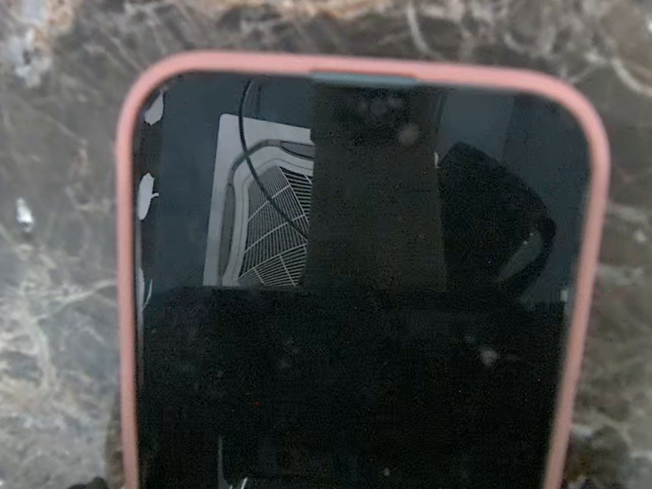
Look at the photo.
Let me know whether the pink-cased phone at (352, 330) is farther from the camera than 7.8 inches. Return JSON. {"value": false}
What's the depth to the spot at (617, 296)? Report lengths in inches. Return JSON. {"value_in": 3.4}
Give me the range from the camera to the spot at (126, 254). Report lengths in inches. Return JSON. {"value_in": 3.6}
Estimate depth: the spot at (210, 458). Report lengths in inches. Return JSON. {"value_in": 3.9}
